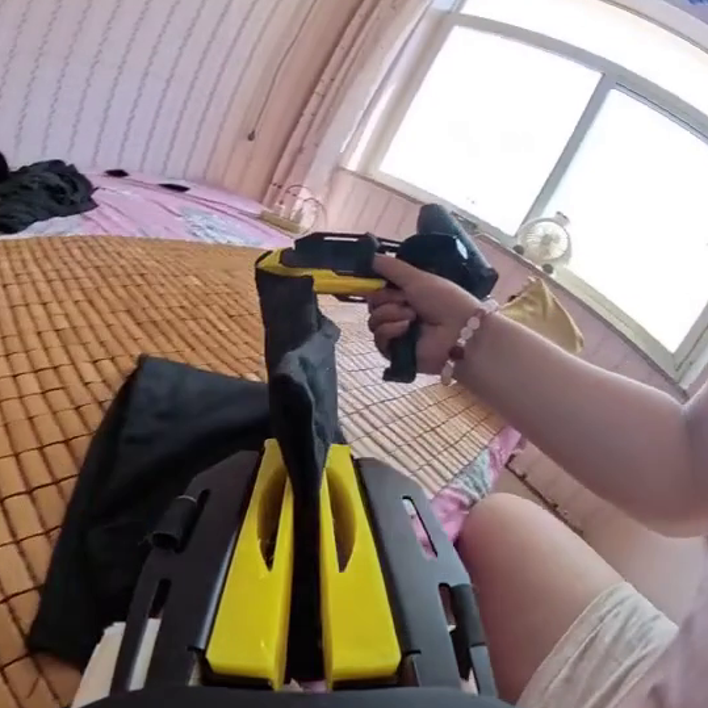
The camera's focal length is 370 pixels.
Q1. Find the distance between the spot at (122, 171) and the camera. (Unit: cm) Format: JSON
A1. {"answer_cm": 132.3}

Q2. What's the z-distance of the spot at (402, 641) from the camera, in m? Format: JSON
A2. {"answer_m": 0.055}

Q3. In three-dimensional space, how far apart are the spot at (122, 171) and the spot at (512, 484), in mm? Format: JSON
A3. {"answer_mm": 2349}

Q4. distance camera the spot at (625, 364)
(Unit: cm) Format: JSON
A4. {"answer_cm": 150.4}

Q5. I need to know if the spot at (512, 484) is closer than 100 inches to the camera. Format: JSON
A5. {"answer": true}

